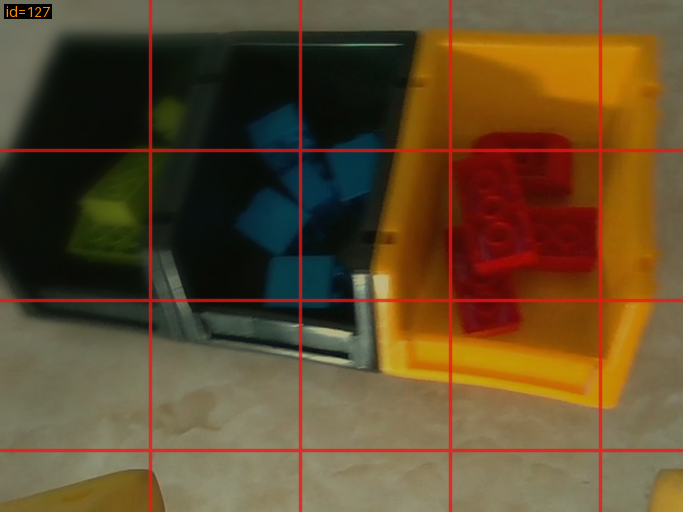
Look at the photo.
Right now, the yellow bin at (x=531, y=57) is 245 millimetres from the gripper tips.
